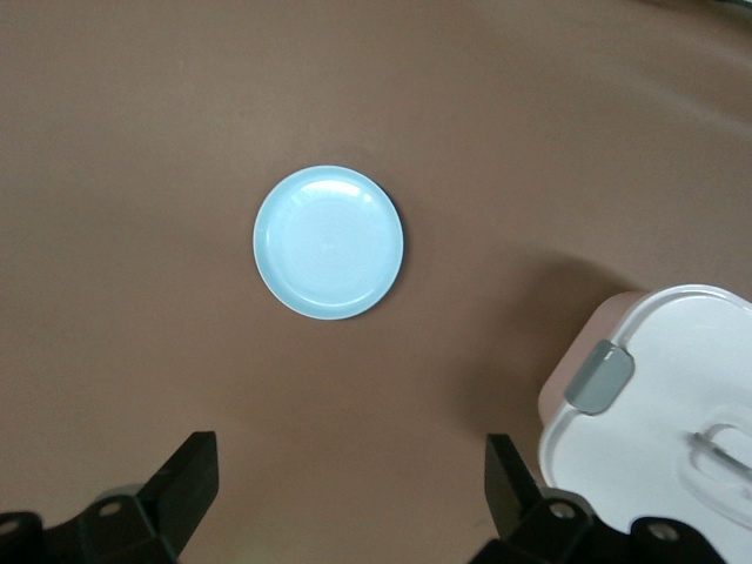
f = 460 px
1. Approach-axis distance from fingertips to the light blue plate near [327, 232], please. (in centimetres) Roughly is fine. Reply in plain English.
Around 40 centimetres to go.
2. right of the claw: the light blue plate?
no
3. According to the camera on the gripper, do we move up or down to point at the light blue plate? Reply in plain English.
Up from the camera's view.
